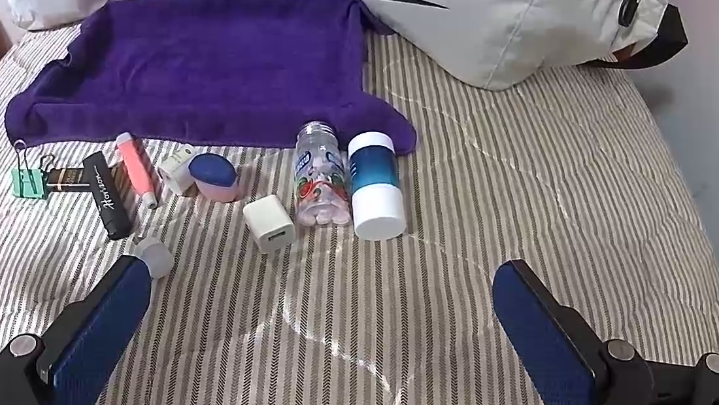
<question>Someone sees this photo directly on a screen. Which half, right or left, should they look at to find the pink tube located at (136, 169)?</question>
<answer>left</answer>
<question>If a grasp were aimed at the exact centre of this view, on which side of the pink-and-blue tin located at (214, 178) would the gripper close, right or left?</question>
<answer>right</answer>
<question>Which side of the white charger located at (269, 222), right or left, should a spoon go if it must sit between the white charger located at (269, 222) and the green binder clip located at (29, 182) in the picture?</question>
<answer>left</answer>
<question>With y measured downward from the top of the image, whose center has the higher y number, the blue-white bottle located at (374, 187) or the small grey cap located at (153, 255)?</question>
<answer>the small grey cap</answer>
